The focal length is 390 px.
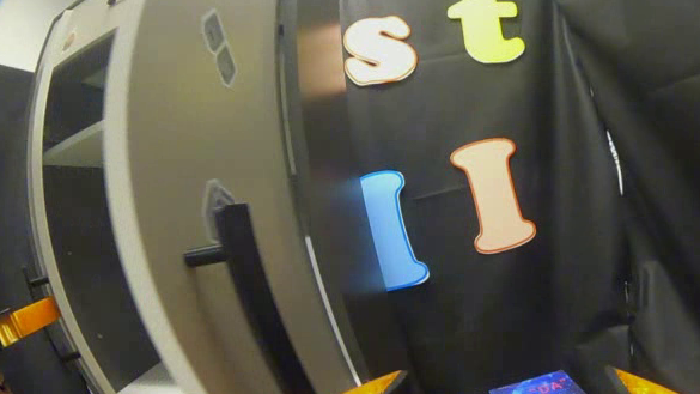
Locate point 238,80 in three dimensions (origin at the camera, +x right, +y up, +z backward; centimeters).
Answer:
(-9.6, 10.1, -29.0)

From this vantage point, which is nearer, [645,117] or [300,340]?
[300,340]

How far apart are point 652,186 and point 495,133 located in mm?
417

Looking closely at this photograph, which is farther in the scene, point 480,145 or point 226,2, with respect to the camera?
point 480,145

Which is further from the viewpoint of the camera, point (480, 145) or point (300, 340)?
point (480, 145)

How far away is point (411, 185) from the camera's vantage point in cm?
91.6

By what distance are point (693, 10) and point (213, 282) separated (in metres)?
0.80

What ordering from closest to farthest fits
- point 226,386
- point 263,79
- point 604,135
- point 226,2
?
point 226,386 → point 226,2 → point 263,79 → point 604,135

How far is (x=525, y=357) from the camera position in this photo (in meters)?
0.86

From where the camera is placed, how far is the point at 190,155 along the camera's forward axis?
0.21 meters

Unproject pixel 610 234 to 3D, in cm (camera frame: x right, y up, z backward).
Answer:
(62.8, -10.2, -77.6)

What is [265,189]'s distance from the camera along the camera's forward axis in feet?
1.04

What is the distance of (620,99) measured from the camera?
0.71 m

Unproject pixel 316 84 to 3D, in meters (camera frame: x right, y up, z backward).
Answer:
(-0.051, 0.156, -0.470)

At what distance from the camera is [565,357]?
0.84 metres

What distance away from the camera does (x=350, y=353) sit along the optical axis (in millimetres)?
379

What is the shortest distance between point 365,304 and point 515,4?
101.7 cm

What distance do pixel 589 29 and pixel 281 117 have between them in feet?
2.77

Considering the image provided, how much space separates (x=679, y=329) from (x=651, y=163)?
1.515 feet

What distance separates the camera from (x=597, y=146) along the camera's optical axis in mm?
800

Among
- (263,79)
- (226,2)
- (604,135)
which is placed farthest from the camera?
(604,135)

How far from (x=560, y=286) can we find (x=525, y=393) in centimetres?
38.9

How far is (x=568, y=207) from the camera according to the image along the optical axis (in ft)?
2.80
